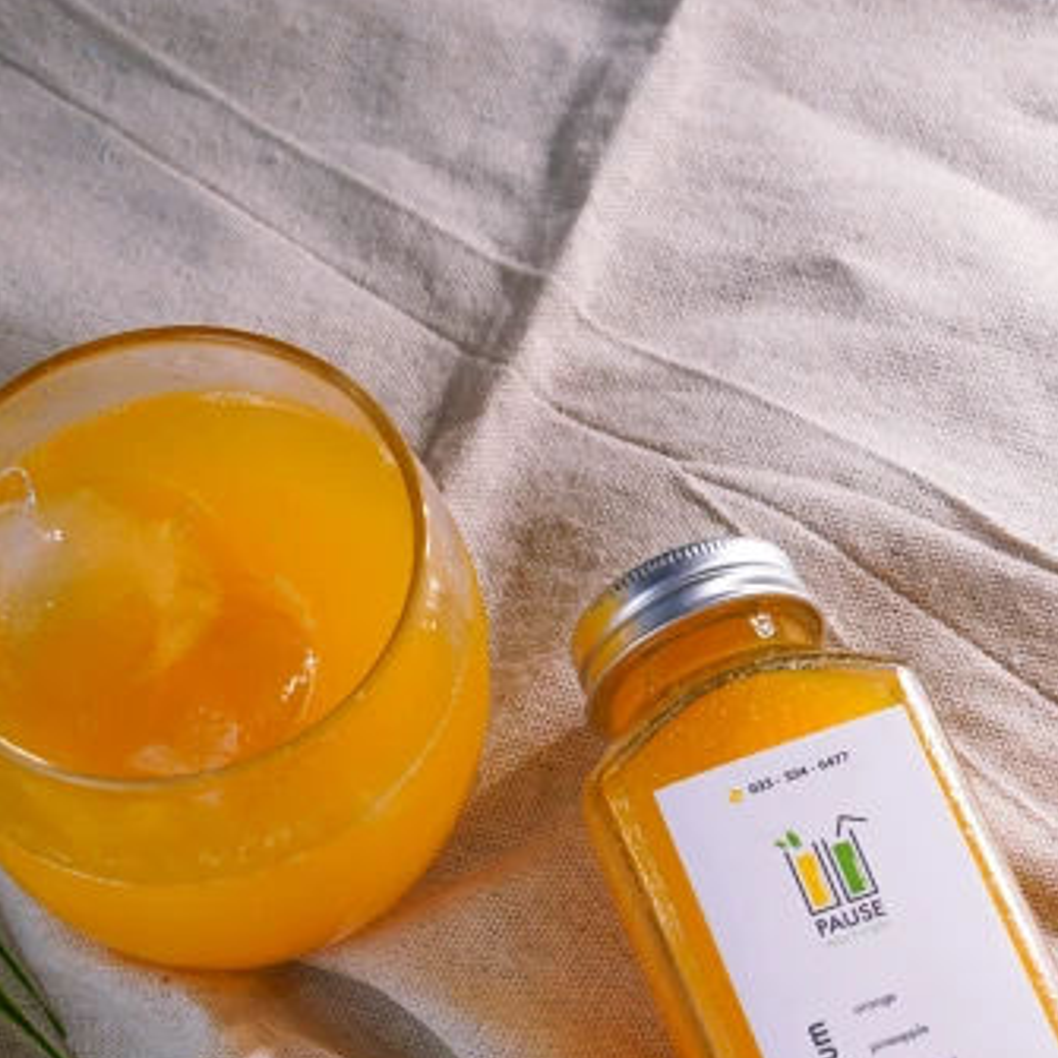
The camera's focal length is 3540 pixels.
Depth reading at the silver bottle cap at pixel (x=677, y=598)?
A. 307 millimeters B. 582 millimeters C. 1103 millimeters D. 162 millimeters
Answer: B
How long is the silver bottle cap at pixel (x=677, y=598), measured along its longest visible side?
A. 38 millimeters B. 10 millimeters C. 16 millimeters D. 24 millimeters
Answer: A
